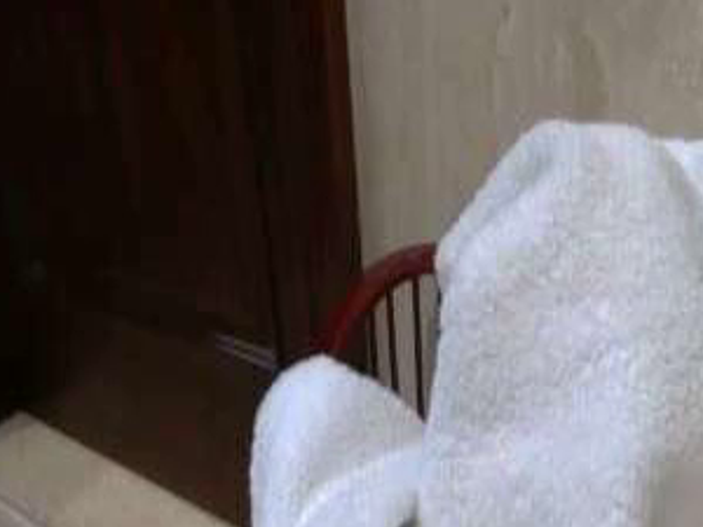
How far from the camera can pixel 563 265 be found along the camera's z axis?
0.766 ft

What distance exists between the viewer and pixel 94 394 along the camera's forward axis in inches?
39.95

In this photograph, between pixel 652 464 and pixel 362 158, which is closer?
pixel 652 464

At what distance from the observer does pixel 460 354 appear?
247 millimetres

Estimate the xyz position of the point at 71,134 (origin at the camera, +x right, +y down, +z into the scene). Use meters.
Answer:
(-0.311, -0.106, 0.873)

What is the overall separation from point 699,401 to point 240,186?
1.811 ft

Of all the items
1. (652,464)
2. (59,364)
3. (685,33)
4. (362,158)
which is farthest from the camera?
(59,364)

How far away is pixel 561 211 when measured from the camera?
0.237 meters

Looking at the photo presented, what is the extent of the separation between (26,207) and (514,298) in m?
0.871

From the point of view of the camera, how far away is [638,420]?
224 mm

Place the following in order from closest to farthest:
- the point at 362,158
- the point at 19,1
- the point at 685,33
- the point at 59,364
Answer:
1. the point at 685,33
2. the point at 362,158
3. the point at 19,1
4. the point at 59,364

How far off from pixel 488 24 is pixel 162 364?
1.945 ft

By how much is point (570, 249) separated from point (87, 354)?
2.838 ft

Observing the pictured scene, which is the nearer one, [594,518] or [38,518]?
[594,518]

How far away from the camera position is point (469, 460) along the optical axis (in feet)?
0.813

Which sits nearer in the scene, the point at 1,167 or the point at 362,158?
the point at 362,158

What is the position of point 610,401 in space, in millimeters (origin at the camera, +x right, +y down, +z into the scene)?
(80, 32, 227)

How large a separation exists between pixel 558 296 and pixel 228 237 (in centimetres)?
55.9

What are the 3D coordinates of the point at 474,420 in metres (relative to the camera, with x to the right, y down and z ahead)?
(0.041, 0.039, 0.247)

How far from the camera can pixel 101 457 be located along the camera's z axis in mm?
1023

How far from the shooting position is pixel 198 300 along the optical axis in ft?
2.680

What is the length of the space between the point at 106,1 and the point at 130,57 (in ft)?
0.145

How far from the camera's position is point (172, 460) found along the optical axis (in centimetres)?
92.7
